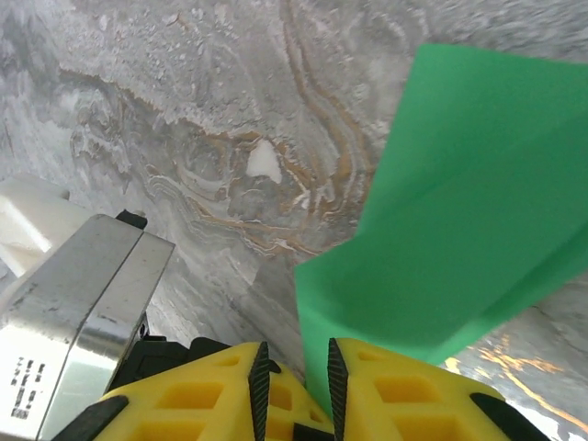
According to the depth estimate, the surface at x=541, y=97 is 9.1 cm from the camera.
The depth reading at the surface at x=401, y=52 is 11.6 cm.
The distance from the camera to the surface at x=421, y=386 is 7.0 cm.
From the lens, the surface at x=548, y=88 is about 9.0 cm away.
